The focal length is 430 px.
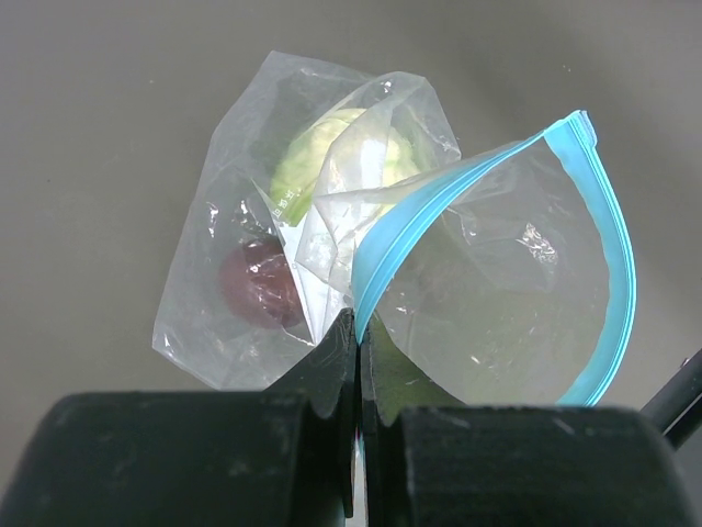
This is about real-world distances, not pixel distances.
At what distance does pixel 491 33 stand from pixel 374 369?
334 mm

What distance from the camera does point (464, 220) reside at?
0.326m

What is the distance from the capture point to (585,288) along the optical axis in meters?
0.333

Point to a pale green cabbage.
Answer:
(329, 154)

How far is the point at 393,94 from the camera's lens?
31.7cm

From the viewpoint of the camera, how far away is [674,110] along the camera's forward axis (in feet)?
1.139

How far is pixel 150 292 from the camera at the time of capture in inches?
11.92

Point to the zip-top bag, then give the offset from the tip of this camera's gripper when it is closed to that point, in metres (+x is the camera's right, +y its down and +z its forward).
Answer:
[494, 298], offset (0.104, 0.007, 0.176)

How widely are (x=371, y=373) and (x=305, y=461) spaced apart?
4.9 cm

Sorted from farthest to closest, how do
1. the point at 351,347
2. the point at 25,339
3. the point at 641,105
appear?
the point at 641,105 > the point at 25,339 > the point at 351,347

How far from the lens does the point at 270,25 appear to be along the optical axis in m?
0.320

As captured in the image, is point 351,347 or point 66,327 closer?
point 351,347

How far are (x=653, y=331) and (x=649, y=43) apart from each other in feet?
0.770

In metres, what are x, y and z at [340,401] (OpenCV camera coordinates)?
(-0.003, 0.024, 0.076)

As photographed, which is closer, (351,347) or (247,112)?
(351,347)

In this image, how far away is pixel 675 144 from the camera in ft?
1.135

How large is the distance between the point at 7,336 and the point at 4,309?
0.062 feet

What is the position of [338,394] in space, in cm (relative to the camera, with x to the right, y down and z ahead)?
(-0.3, 2.4, 7.9)

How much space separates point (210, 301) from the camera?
306mm
